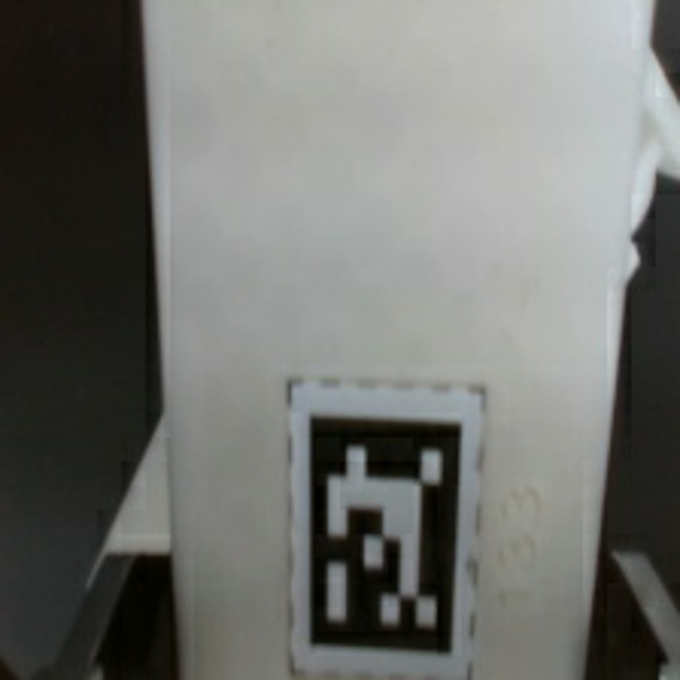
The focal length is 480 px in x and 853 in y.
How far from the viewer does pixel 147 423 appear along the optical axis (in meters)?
0.25

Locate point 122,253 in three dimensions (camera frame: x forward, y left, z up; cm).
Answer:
(23.3, 10.8, 2.2)

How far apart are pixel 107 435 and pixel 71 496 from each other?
3.2 centimetres

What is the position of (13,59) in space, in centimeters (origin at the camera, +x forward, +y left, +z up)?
(22.0, 15.3, 7.1)

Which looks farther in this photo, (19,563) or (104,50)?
(19,563)

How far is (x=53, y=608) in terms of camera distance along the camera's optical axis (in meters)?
0.28

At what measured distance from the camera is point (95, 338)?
24.2 centimetres

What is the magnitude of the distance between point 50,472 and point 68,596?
1.72 inches

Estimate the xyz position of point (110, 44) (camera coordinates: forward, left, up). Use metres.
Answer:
(0.216, 0.105, 0.073)

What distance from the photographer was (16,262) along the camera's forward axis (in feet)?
0.78

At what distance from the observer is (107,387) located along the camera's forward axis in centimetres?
24.7

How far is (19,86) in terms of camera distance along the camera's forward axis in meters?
0.22

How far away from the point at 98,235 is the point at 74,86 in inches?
1.54

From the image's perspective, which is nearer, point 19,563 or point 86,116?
point 86,116

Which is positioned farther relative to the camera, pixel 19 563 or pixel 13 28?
pixel 19 563

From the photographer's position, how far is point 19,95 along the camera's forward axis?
223 mm

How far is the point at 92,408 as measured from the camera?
25.0cm

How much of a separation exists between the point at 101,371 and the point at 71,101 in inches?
2.95

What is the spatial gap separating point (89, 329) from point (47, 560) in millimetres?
87

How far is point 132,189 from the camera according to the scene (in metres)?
0.23

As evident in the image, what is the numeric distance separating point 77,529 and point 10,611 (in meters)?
0.06
